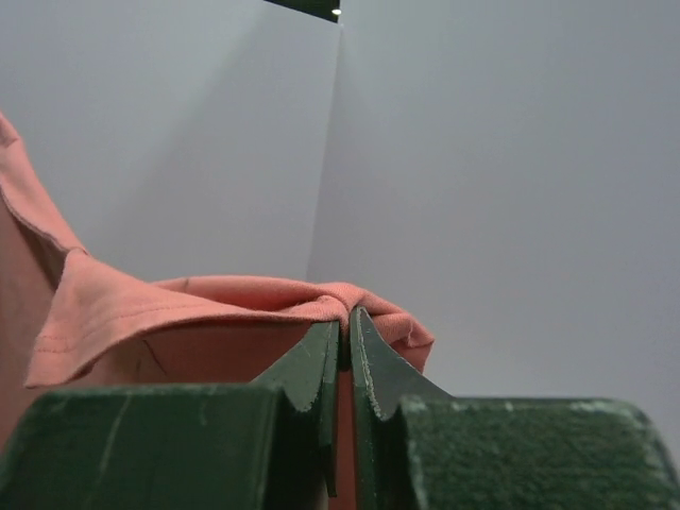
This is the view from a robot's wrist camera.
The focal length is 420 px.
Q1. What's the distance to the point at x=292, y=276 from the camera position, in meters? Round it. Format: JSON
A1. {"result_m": 1.20}

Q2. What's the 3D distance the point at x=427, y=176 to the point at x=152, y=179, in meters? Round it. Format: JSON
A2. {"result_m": 0.56}

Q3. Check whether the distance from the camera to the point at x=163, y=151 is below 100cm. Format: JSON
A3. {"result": true}

